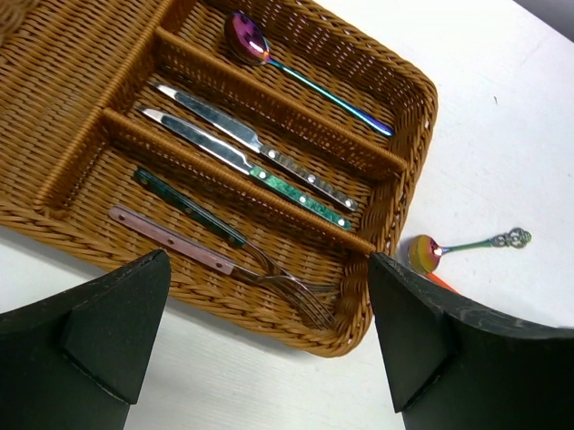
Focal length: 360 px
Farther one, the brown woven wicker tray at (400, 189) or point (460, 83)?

point (460, 83)

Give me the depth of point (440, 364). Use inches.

Estimated at 3.2 in.

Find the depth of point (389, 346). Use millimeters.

119 mm from the camera.

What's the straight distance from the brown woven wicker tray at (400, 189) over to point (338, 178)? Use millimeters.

About 69 mm.

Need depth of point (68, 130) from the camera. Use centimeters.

Its depth is about 30.6 cm.

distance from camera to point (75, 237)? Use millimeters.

248 mm.

